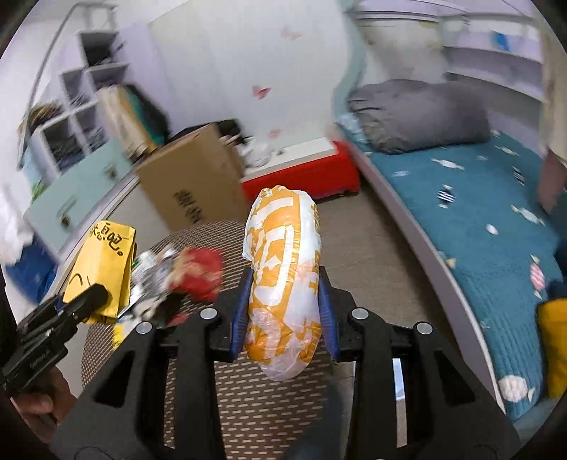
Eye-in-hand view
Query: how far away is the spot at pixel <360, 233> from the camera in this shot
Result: 127.1 cm
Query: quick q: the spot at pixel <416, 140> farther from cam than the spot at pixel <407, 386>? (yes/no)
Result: yes
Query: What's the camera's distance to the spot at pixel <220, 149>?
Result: 118.5 cm
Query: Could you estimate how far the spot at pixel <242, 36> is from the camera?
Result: 112.5 cm
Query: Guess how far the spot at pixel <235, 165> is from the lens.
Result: 139.0 cm
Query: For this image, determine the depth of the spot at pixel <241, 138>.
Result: 147.1 cm
